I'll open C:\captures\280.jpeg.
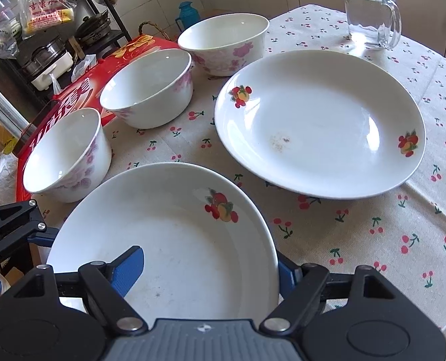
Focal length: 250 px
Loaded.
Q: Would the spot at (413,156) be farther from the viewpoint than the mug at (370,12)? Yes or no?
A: no
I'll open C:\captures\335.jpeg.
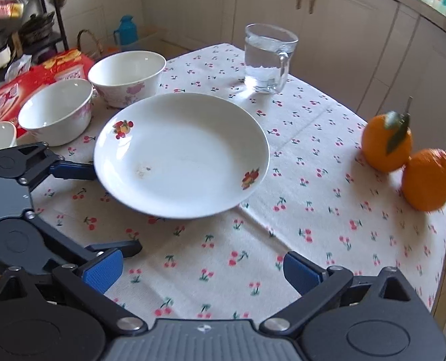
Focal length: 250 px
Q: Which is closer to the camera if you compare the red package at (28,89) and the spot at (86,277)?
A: the spot at (86,277)
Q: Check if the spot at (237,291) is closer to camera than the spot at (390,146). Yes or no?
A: yes
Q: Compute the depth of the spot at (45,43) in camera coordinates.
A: 907 mm
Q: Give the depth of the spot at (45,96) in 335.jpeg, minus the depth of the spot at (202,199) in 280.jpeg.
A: 117 mm
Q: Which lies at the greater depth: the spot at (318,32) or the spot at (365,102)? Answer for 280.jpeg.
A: the spot at (318,32)
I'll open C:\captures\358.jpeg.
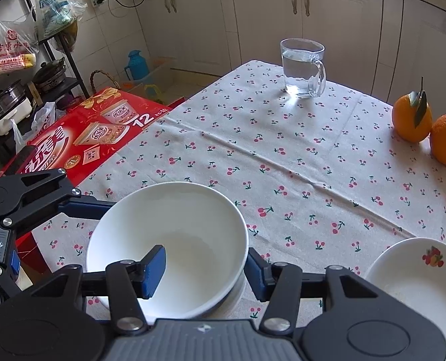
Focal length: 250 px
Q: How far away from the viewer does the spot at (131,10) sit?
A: 1420 mm
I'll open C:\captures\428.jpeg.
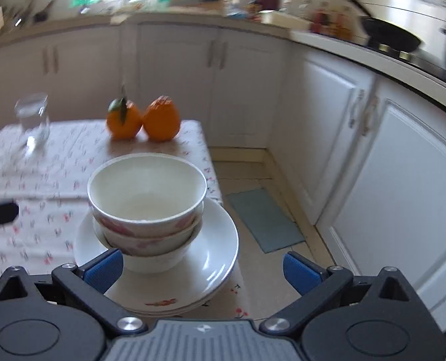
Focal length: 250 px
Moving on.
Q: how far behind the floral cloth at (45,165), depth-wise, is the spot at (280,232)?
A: 717 mm
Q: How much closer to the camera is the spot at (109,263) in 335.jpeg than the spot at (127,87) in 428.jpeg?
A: 1009 mm
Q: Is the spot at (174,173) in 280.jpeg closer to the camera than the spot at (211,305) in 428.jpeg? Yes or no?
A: yes
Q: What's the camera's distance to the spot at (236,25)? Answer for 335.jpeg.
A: 1133 mm
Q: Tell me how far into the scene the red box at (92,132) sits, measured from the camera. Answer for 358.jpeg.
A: 489 mm
